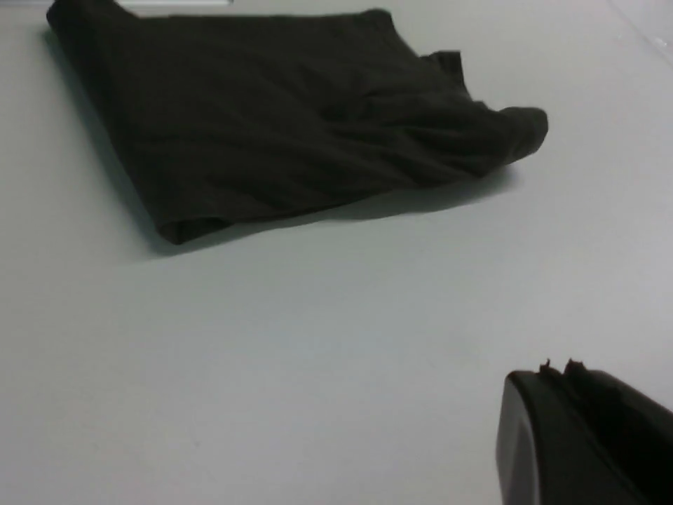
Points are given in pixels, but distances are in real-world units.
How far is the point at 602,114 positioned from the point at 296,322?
19.52 inches

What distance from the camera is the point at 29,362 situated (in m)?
0.369

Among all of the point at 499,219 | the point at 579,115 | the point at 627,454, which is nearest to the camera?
the point at 627,454

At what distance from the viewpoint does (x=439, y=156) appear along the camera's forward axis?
0.548m

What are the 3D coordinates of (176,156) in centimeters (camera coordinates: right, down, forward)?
(-11.5, -6.9, 45.4)

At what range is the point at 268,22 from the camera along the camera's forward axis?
63.6 centimetres

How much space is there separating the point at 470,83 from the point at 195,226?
0.392 m

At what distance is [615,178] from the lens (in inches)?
26.05

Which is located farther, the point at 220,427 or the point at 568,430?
the point at 220,427

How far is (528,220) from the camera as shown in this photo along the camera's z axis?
0.579 metres

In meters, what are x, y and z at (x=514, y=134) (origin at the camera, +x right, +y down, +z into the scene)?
(0.152, -0.101, 0.550)

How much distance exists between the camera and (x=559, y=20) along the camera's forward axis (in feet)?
2.843

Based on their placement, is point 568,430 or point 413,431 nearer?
point 568,430

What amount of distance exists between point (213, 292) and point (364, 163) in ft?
0.563

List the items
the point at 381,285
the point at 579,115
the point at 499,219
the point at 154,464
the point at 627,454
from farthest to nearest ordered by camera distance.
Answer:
the point at 579,115 > the point at 499,219 > the point at 381,285 > the point at 154,464 > the point at 627,454

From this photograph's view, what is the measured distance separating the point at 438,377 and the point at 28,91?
38.9 cm

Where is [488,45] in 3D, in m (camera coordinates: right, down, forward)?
(0.181, -0.247, 0.768)

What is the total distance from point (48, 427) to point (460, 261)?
1.066 feet

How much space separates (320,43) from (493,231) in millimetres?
264

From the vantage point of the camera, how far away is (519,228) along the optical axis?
22.36 inches

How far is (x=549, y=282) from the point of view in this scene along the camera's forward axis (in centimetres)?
53.5

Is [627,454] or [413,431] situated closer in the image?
[627,454]

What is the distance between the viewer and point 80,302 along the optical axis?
15.86 inches
